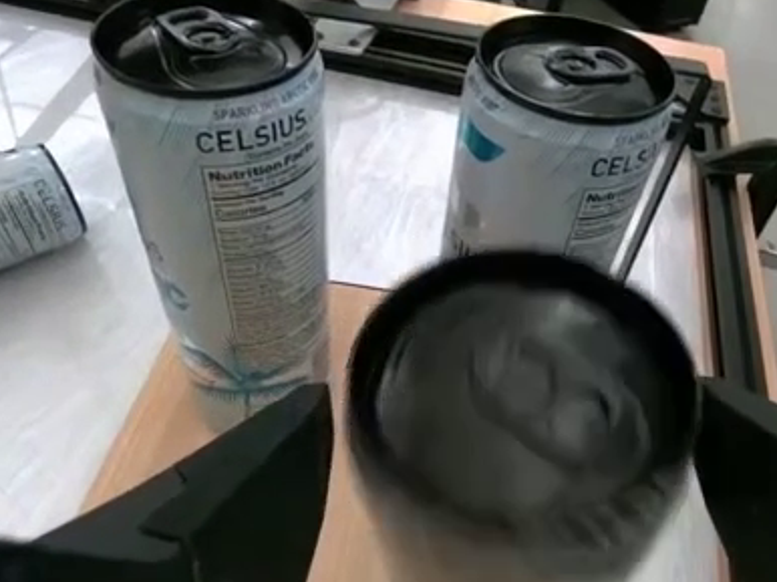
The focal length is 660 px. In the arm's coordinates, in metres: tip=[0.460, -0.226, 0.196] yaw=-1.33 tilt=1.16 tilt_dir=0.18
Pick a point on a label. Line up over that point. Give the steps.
Label: pixel (548, 172)
Where the gripper would land: (511, 424)
Gap right in the picture ≈ 0.016 m
Gap up in the picture ≈ 0.082 m
Picture right, in the arm's axes = (cos(yaw), sin(yaw)) = (cos(-1.33), sin(-1.33)) = (0.238, -0.971)
Picture up, in the arm's axes = (-sin(yaw), cos(yaw)) = (0.971, 0.238)
Move = gap right × picture right + gap up × picture up = 0.016 × (0.238, -0.971) + 0.082 × (0.971, 0.238) = (0.083, 0.004) m
Goal = tip + move = (0.460, -0.226) + (0.083, 0.004) = (0.543, -0.222) m
Distance to move = √(0.083² + 0.004²) = 0.083 m
Lined up already (within 0.02 m)? 0.083 ≥ 0.02, so no
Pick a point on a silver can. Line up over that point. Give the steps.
Silver can: pixel (570, 83)
Where the gripper would land: (511, 424)
Gap right in the picture ≈ 0.021 m
Gap up in the picture ≈ 0.101 m
Picture right, in the arm's axes = (cos(yaw), sin(yaw)) = (cos(-1.33), sin(-1.33)) = (0.238, -0.971)
Picture up, in the arm's axes = (-sin(yaw), cos(yaw)) = (0.971, 0.238)
Move = gap right × picture right + gap up × picture up = 0.021 × (0.238, -0.971) + 0.101 × (0.971, 0.238) = (0.103, 0.004) m
Goal = tip + move = (0.460, -0.226) + (0.103, 0.004) = (0.563, -0.222) m
Distance to move = √(0.103² + 0.004²) = 0.103 m
Lined up already (within 0.02 m)? 0.103 ≥ 0.02, so no
